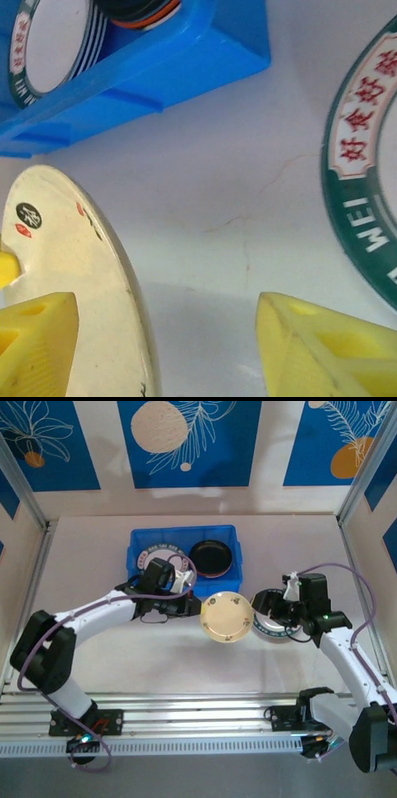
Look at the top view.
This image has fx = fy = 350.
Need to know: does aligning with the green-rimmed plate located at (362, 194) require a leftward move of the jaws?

no

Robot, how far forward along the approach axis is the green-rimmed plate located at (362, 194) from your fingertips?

Roughly 91 millimetres.

